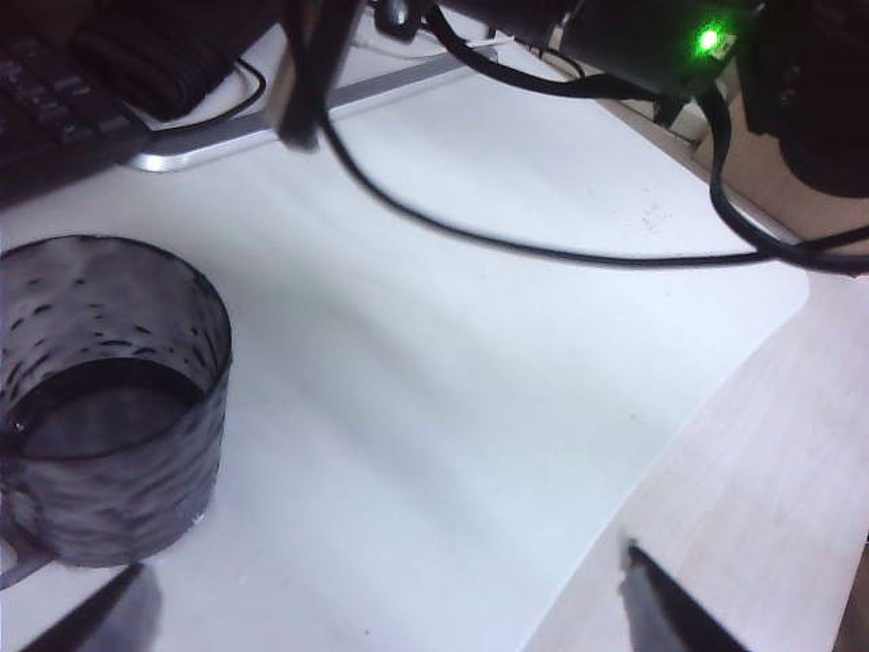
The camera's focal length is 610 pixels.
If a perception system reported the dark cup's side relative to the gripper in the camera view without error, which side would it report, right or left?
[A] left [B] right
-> [A]
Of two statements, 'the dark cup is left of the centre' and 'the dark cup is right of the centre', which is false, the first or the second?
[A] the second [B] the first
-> [A]
